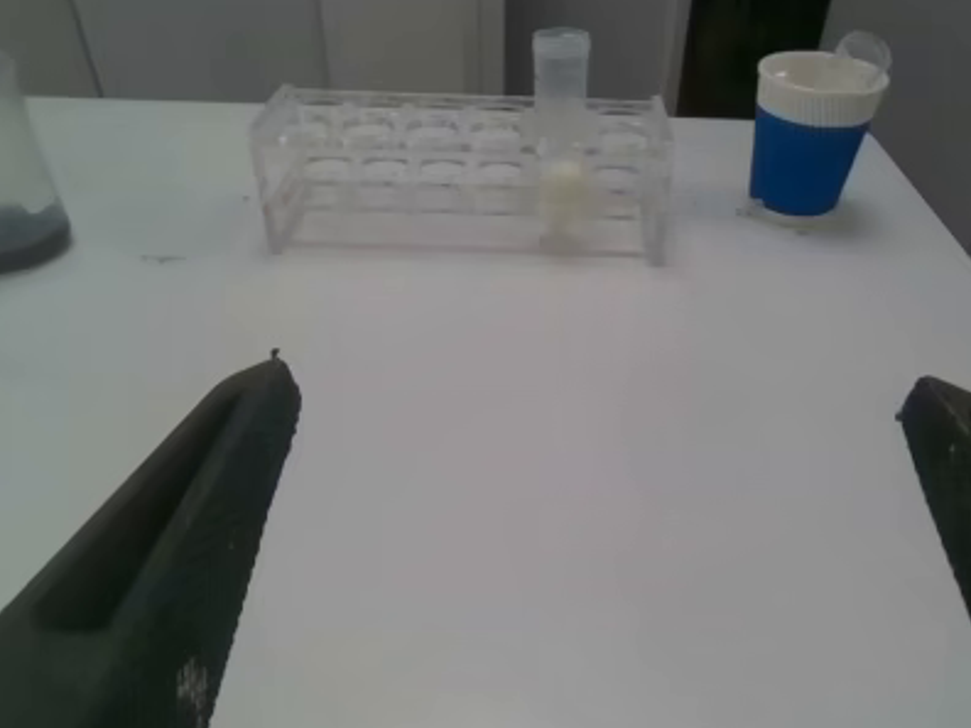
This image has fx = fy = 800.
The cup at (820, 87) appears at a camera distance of 0.503 meters.
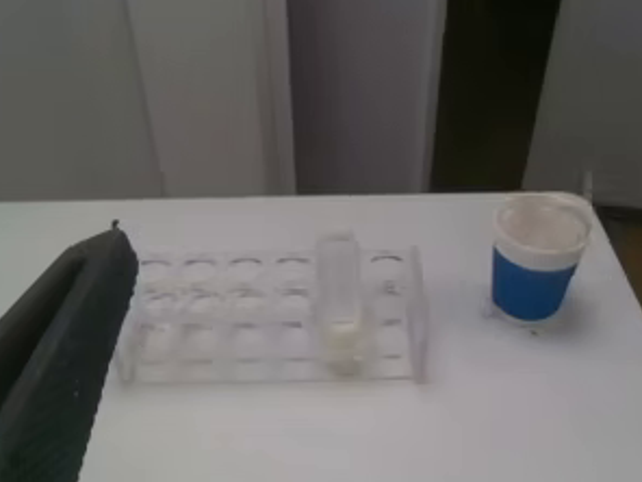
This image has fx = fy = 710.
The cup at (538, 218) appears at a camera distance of 0.569 meters.
